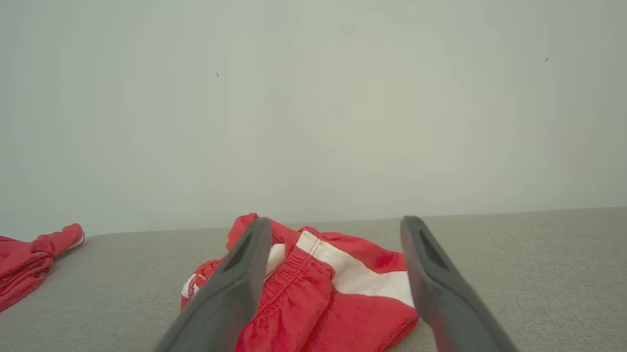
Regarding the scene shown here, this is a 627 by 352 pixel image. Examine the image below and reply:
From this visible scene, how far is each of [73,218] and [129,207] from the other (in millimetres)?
181

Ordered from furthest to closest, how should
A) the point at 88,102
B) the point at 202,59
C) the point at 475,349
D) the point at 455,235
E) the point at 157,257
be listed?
the point at 88,102, the point at 202,59, the point at 157,257, the point at 455,235, the point at 475,349

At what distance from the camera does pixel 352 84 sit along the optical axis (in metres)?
0.560

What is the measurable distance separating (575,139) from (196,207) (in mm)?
729

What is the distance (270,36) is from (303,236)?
1.393 ft

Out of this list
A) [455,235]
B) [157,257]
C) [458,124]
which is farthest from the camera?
[458,124]

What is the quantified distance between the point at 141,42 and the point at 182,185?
28.1 cm

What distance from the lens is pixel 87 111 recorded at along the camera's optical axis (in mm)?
717

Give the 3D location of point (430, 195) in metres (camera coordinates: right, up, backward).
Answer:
(0.215, -0.037, -0.580)

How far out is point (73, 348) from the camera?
0.301 m

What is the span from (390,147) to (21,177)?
884mm

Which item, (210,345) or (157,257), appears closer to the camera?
(210,345)

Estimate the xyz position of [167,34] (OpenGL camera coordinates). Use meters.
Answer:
(-0.262, 0.254, -0.619)

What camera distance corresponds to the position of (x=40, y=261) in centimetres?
45.8

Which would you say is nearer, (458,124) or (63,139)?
(458,124)

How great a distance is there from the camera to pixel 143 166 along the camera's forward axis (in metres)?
0.724

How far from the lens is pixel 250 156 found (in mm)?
651

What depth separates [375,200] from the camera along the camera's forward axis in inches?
24.10

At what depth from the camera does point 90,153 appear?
750 mm

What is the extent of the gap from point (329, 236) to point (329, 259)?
0.106 ft

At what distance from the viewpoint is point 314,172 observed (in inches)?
24.70

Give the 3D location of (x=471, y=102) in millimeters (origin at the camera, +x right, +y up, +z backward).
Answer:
(258, 120, -516)

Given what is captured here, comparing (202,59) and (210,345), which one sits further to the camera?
(202,59)
